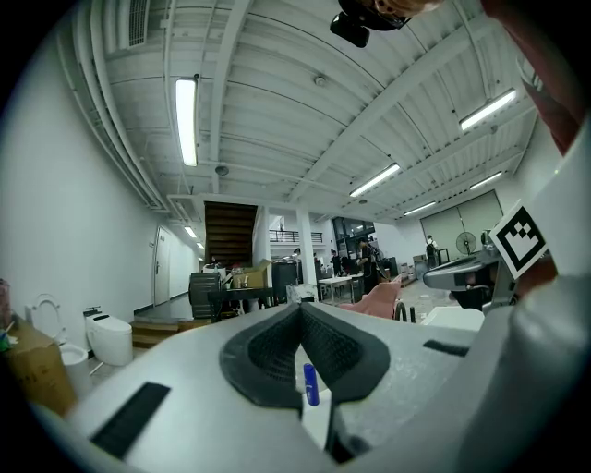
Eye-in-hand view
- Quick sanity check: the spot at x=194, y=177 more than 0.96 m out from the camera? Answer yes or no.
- Yes
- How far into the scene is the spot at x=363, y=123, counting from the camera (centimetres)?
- Its depth is about 144 cm.
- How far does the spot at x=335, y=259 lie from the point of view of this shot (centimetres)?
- Estimated at 538 cm.
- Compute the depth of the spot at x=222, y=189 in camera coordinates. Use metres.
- Roughly 2.85 m.
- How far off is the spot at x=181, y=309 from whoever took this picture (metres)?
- 3.34 m or so.
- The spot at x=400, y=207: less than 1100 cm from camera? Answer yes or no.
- Yes
